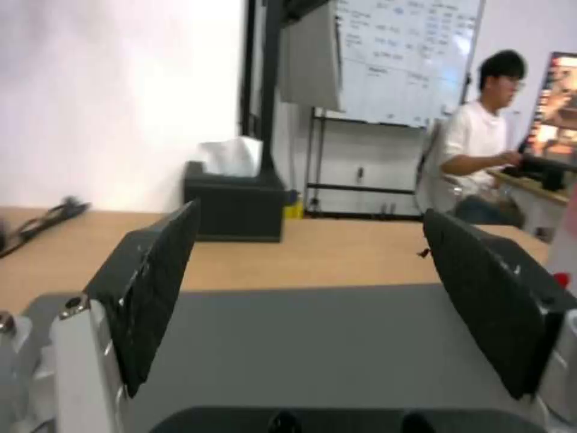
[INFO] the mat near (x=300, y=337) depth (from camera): 0.39 metres.
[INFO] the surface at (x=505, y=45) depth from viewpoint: 2.89 metres.
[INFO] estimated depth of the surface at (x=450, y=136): 1.94 metres.
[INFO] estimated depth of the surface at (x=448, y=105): 2.94 metres.
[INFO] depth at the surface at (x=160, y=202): 0.66 metres.
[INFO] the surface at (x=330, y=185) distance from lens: 2.93 metres.
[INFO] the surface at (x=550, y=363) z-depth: 0.07 metres.
